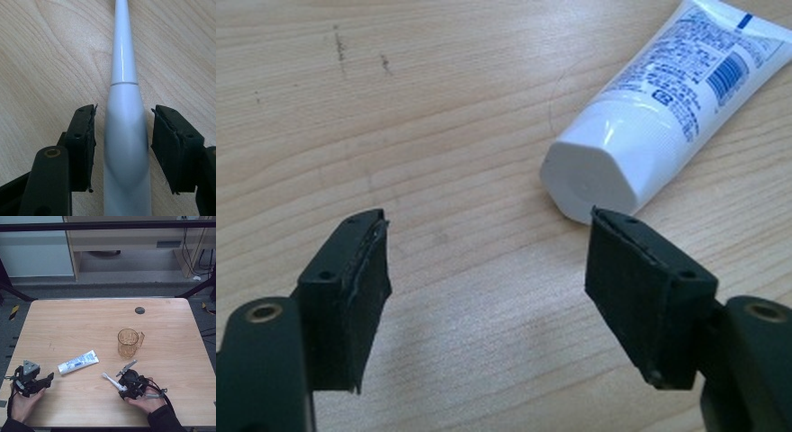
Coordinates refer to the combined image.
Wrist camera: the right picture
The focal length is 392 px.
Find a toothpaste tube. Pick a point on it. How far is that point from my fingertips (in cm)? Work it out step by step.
Where the fingertips would meet: at (481, 241), depth ≈ 11.4 cm
Toothpaste tube: at (670, 99), depth ≈ 12.9 cm
Ahead = object depth − fingertip depth = 12.9 − 11.4 = 1.5 cm
Right of the fingertips ≈ 6.4 cm
Down from the fingertips ≈ -4.6 cm
Distance = √(ahead² + right² + down²) = √(1.5² + 6.4² + (-4.6)²) = 8.0 cm
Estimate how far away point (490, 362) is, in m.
0.13
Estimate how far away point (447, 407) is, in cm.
12.0
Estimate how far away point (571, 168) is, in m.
0.13
